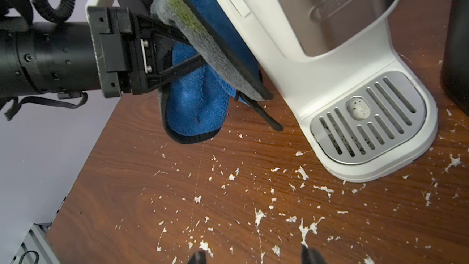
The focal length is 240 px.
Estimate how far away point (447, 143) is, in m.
0.21
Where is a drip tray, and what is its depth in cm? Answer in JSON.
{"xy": [378, 116], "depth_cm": 23.4}
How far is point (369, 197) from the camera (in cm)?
22.9
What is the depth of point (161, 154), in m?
0.45
